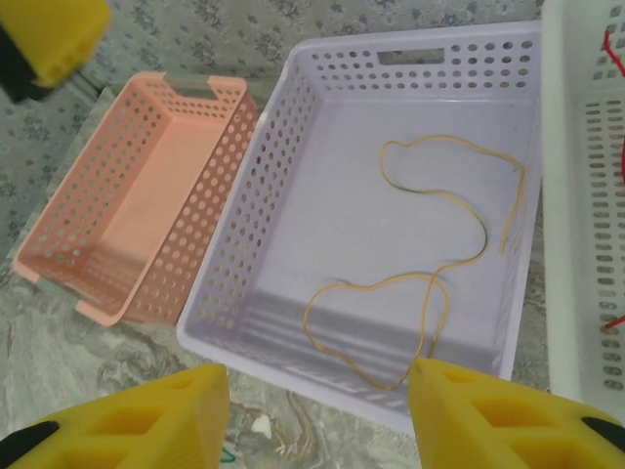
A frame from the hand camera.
1. Which has the lower depth value, the surface at 16,74 or the surface at 470,226? Return JSON.
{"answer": "surface at 16,74"}
2. Hey, which is nearer the camera, the surface at 339,428 or the surface at 347,130? Return JSON.
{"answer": "surface at 339,428"}
3. distance the surface at 16,74 and the surface at 580,20
Give it in centimetres. Return JSON.
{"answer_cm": 39.5}
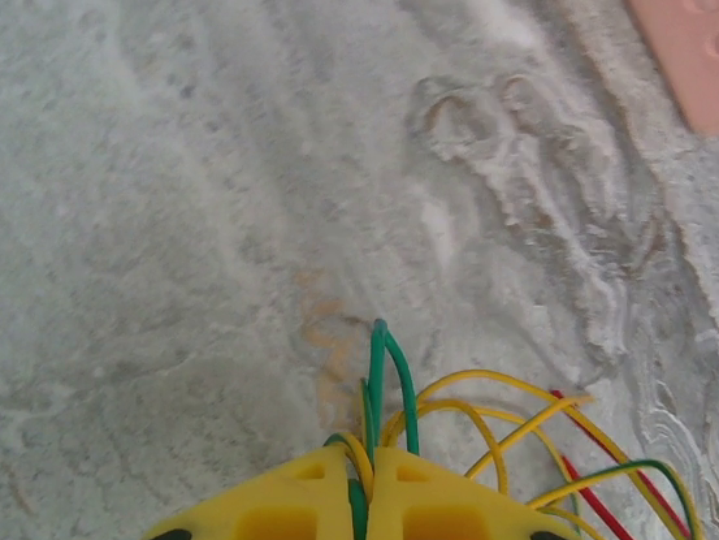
4. Which has the lower depth value, the surface at 154,426 or the surface at 432,48? Return JSON.
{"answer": "surface at 154,426"}
5. Hey, which is nearer the camera, the surface at 174,281 or the surface at 410,181? Return JSON.
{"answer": "surface at 174,281"}
6. distance the surface at 246,52 and the surface at 18,335
Give it in centimetres. Return JSON.
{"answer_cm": 7.3}
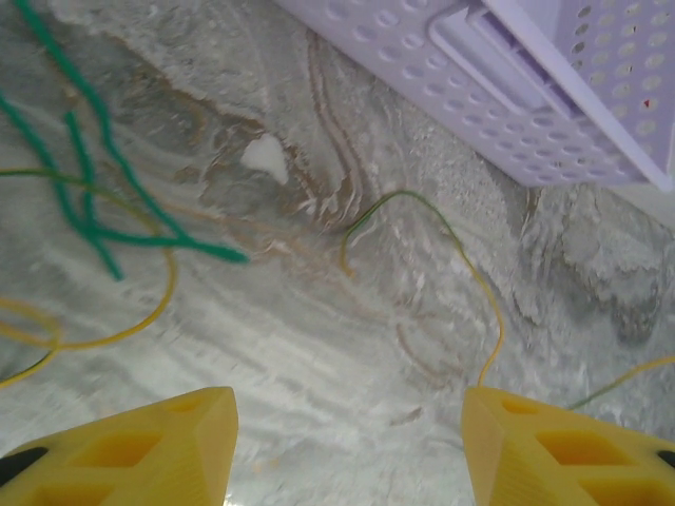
7. Which has the lower depth value, the surface at 476,96 or the surface at 525,178? Return JSON.
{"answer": "surface at 476,96"}
8. Hey, which is nearer the camera, the surface at 388,408 or the surface at 286,475? Return JSON.
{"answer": "surface at 286,475"}
9. distance the surface at 289,396 and the surface at 286,475
Give it in centimetres. Return JSON.
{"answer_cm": 3.4}
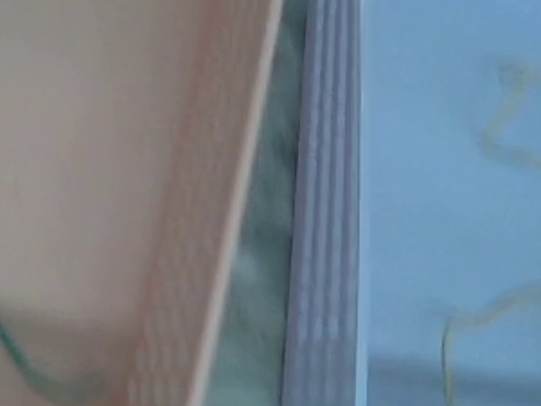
10. Which has the lower depth value, the surface at 520,349 or the surface at 207,268? Return JSON.
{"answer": "surface at 207,268"}
11. Hey, which is nearer the camera, the surface at 482,379 or the surface at 45,9? Return JSON.
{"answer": "surface at 45,9"}
12. distance the surface at 482,379 and the surface at 207,268
Give it in centimetres. Return JSON.
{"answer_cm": 20.9}
